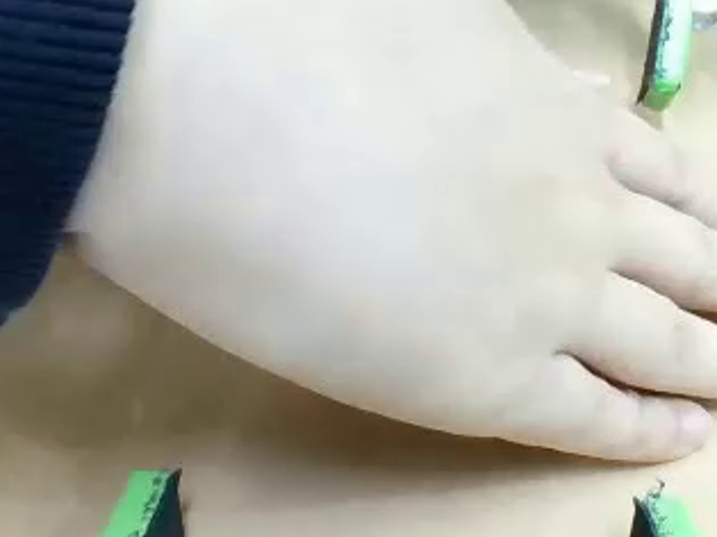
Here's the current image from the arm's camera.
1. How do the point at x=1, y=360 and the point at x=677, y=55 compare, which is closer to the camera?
The point at x=1, y=360
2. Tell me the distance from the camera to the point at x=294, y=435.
Approximately 155 millimeters
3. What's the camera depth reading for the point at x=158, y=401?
Approximately 159 millimeters
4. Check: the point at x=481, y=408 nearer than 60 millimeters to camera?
Nope
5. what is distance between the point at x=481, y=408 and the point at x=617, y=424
Approximately 36 millimeters
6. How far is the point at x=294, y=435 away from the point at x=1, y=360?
Approximately 65 millimeters
